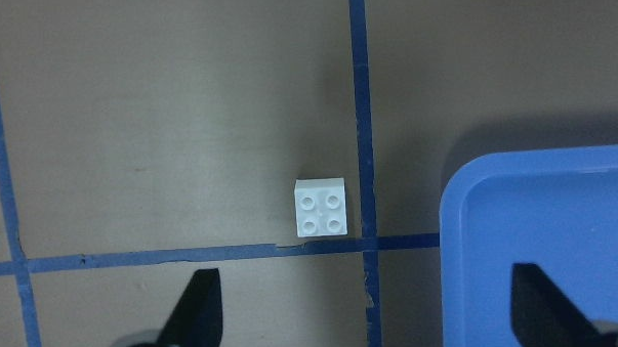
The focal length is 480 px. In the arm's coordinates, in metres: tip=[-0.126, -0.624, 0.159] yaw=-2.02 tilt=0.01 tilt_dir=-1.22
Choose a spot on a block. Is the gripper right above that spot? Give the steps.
Block: at (319, 197)
Where the gripper would land: (344, 167)
Error right in the picture: about -0.017 m
Error up in the picture: about -0.014 m
Picture right, in the arm's axes = (cos(yaw), sin(yaw)) = (cos(-2.02), sin(-2.02)) = (-0.434, -0.901)
Picture up, in the arm's axes = (-sin(yaw), cos(yaw)) = (0.901, -0.434)
Move = error right * picture right + error up * picture up = -0.017 * (-0.434, -0.901) + (-0.014) * (0.901, -0.434) = (-0.005, 0.021) m
Target = tip + move = (-0.126, -0.624) + (-0.005, 0.021) = (-0.131, -0.603) m
Distance to move = sqrt((-0.005)^2 + 0.021^2) = 0.022 m
Lined up (within 0.02 m)? 0.022 >= 0.02, so no
